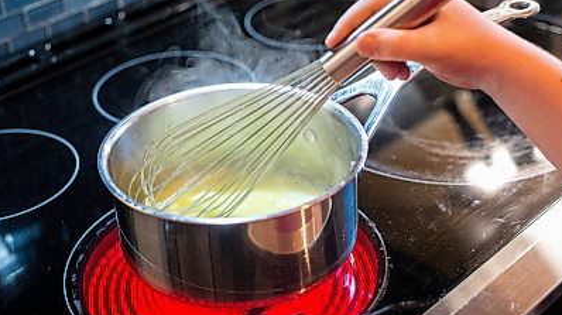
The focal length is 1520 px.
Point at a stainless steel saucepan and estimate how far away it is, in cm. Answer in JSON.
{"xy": [259, 236], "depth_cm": 92.3}
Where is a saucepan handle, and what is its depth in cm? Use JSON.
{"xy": [396, 85], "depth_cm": 104.7}
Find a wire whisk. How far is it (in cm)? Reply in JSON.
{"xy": [261, 122], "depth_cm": 104.9}
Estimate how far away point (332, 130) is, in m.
1.029
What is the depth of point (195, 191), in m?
1.043
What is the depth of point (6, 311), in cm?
101.4
